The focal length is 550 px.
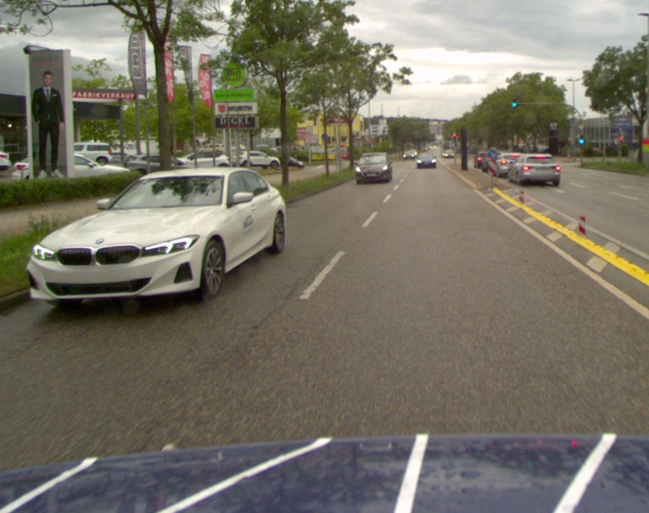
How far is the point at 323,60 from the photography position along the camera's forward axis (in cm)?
2164

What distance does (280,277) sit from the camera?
26.9 feet

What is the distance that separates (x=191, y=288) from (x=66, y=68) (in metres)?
17.2

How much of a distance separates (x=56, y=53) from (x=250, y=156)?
92.9 ft

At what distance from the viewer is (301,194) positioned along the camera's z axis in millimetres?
21586

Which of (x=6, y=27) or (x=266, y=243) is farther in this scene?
(x=6, y=27)

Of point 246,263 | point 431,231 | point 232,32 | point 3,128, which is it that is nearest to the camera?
point 246,263

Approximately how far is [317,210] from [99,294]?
11.6 meters

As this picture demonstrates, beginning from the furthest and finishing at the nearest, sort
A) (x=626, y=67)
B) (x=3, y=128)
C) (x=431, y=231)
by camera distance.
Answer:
(x=3, y=128) > (x=626, y=67) > (x=431, y=231)

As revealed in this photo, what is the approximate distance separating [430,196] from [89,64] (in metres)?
56.1

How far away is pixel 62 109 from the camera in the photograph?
20.4 m

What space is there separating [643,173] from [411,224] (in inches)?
1047

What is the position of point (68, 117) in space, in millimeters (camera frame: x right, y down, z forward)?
(-8602, -4927, 20529)

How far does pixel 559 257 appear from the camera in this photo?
824 centimetres

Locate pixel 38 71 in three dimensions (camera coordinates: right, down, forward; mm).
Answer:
(-9609, -6477, 20333)

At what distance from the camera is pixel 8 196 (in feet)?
55.3

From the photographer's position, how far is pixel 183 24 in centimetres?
1398

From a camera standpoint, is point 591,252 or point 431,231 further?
point 431,231

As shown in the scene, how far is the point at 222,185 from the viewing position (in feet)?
25.7

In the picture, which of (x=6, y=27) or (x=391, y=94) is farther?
(x=391, y=94)

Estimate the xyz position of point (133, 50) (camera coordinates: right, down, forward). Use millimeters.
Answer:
(-7541, -8418, 23139)

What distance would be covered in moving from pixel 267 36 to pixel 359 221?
1147 centimetres

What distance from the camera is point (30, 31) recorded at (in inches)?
502
